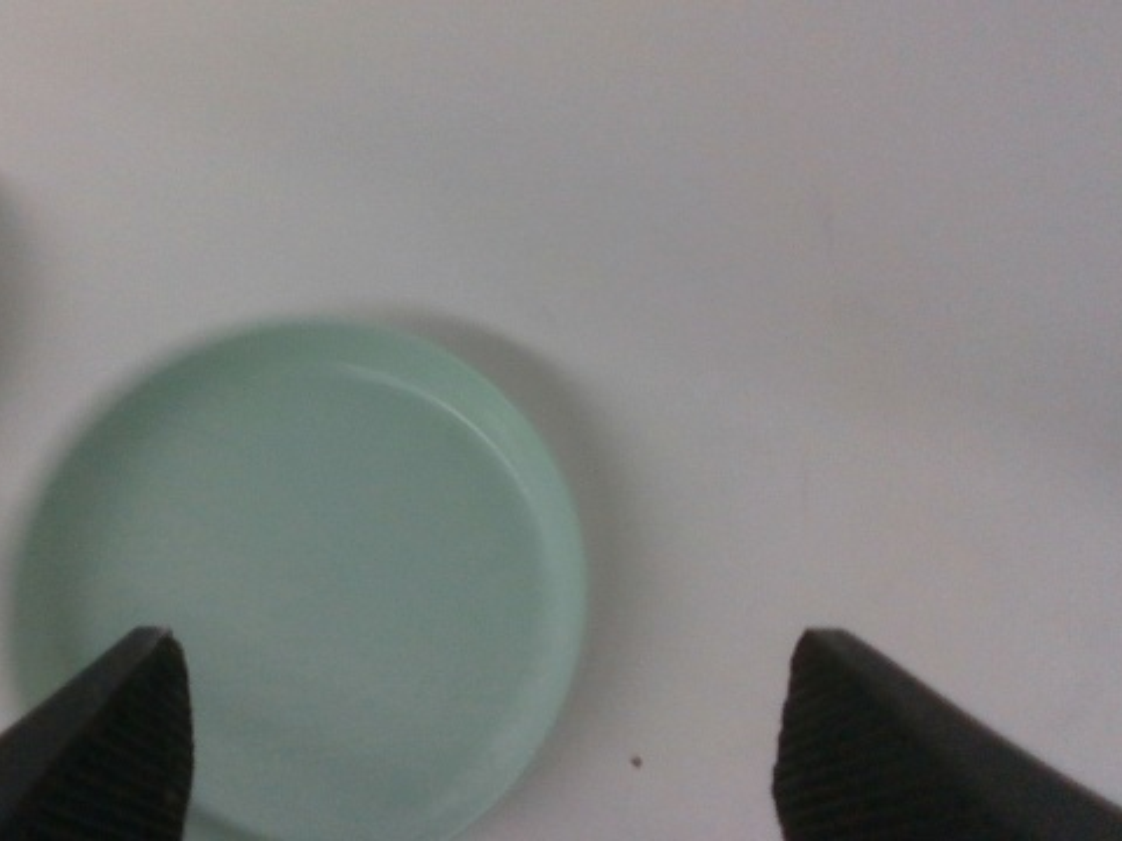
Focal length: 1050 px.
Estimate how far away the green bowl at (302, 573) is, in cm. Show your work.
Real size: about 18.7 cm
Edge pixels: (15, 580), (585, 580)
Size in pixels = 585 - 15 = 570 px
Distance = focal length * real size / size in pixels = 1050 * 18.7 / 570 = 34.4 cm
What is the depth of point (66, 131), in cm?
44.5
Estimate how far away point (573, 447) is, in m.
0.356
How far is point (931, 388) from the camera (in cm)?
34.7
